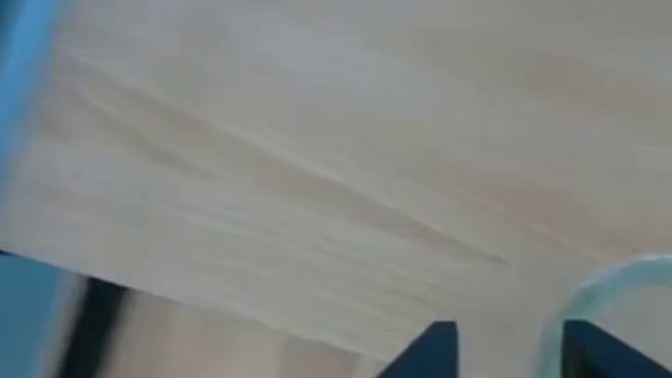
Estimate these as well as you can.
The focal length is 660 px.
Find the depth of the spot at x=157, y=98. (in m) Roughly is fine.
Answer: It's about 0.28 m away.
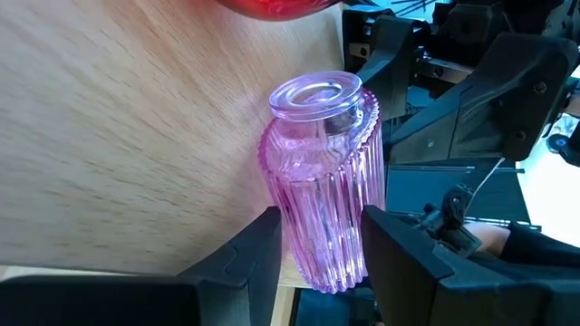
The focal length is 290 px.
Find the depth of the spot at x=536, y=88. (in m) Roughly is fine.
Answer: It's about 0.11 m away.
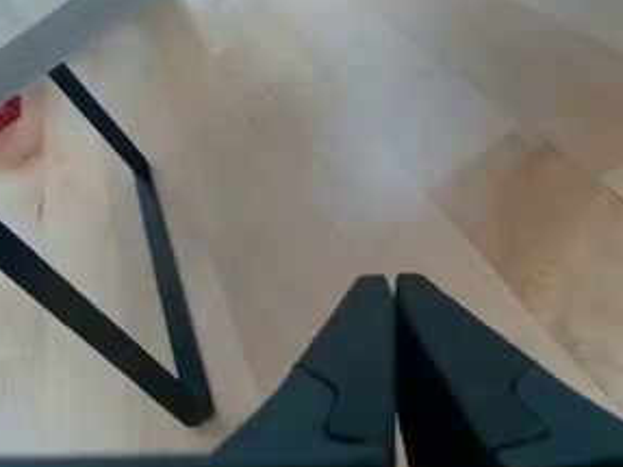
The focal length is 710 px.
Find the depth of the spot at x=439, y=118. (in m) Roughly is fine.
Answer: It's about 0.30 m away.
